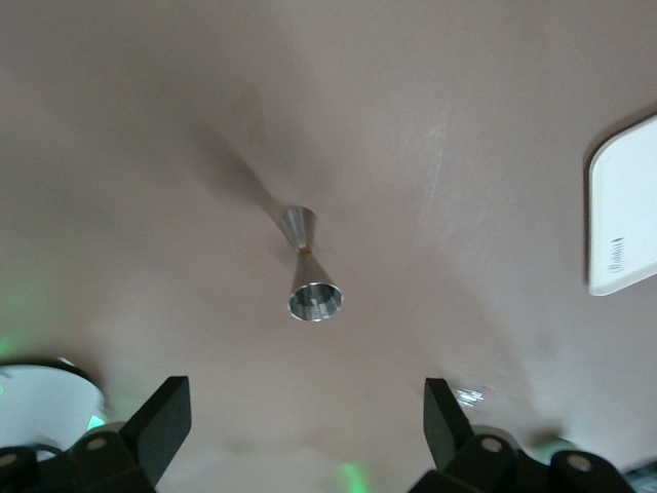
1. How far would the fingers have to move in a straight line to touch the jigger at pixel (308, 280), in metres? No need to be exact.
0.17 m.
